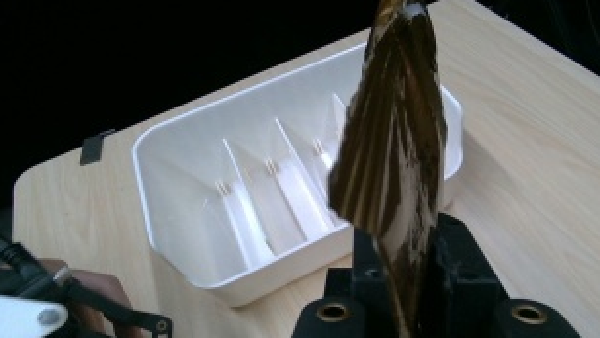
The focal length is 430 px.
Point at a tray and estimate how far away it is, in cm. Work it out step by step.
Pixel: (171, 149)
Endpoints: (236, 94), (306, 272)
Apparent size = sqrt((306 - 236)^2 + (272 - 94)^2) = 191 px
Actual size ≈ 15.9 cm
Depth = focal length * actual size / apparent size = 430 * 15.9 / 191 = 35.8 cm
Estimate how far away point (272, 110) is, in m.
0.37
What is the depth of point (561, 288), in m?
0.31
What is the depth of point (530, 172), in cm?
37.8
